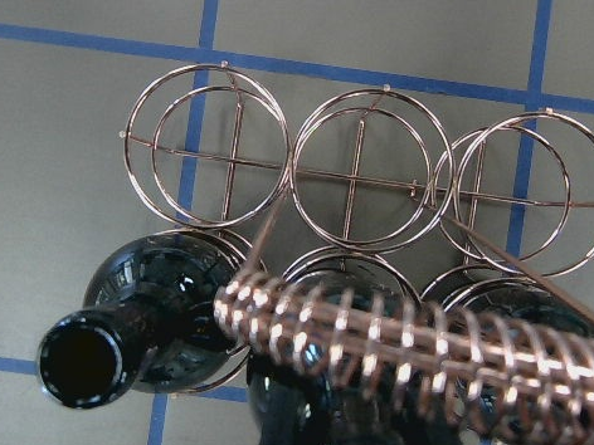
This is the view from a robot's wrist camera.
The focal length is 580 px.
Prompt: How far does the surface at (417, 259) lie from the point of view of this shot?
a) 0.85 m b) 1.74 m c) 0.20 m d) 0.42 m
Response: d

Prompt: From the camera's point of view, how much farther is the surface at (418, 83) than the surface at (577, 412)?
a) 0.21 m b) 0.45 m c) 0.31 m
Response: c

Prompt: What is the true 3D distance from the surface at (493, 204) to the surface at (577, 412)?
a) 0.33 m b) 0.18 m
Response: a

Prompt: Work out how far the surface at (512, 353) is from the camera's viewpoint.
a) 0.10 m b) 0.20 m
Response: a

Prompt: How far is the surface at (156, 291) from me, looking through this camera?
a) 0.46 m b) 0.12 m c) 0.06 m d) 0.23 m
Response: d

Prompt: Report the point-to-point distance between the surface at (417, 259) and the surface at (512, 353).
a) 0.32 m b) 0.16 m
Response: a

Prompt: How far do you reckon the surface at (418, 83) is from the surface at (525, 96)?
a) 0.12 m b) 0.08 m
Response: b

